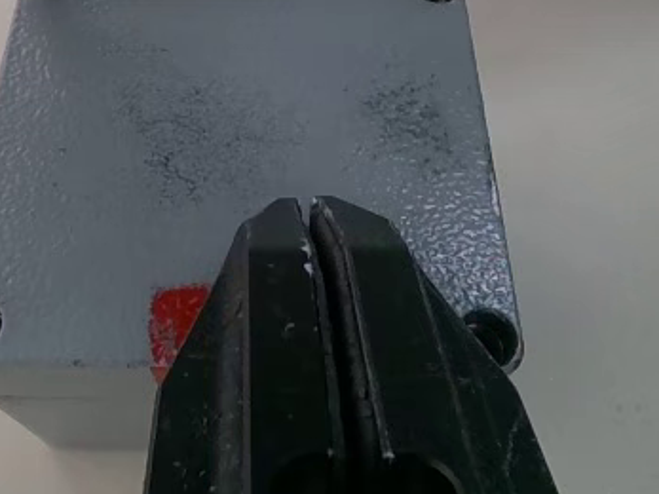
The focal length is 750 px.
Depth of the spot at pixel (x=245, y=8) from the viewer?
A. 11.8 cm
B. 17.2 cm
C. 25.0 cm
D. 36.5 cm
A.
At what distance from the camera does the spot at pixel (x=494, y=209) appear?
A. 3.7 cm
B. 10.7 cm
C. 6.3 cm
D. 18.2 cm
B.
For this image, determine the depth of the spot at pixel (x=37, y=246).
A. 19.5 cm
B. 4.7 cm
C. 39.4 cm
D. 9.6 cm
D.
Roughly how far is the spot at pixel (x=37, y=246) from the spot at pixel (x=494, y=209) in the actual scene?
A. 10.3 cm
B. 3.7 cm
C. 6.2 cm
C.
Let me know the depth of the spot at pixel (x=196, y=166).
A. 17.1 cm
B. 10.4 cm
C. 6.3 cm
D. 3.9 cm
B.
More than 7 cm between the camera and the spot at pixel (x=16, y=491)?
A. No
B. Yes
B.
